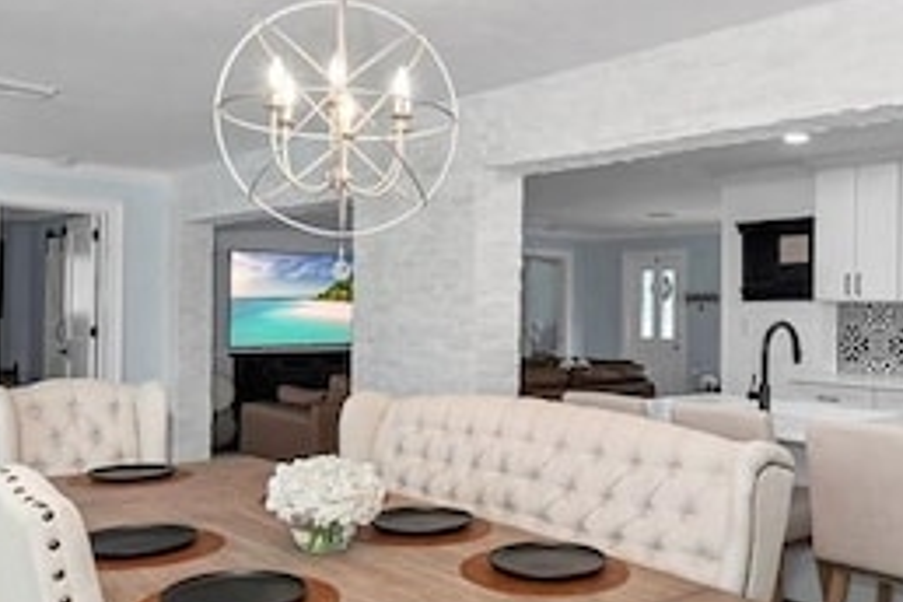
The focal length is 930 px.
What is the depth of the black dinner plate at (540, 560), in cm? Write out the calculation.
Endpoints: (487, 562), (607, 562)
True span ≈ 27.2 cm
Span in pixels = 607 − 487 = 120 px
Depth = focal length × true span / span in pixels = 930 × 27.2 / 120 = 210.8 cm
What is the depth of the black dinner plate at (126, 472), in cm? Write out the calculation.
Endpoints: (86, 475), (175, 472)
True span ≈ 29.8 cm
Span in pixels = √((175 − 86)² + (475 − 472)²) = 89 px
Depth = focal length × true span / span in pixels = 930 × 29.8 / 89 = 311.4 cm
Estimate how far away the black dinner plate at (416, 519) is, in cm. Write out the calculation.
Endpoints: (372, 521), (472, 523)
True span ≈ 26.8 cm
Span in pixels = √((472 − 372)² + (523 − 521)²) = 100 px
Depth = focal length × true span / span in pixels = 930 × 26.8 / 100 = 249.2 cm
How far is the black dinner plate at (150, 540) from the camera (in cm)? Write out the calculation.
Endpoints: (90, 545), (198, 539)
True span ≈ 26.0 cm
Span in pixels = √((198 − 90)² + (545 − 539)²) = 108 px
Depth = focal length × true span / span in pixels = 930 × 26.0 / 108 = 223.9 cm
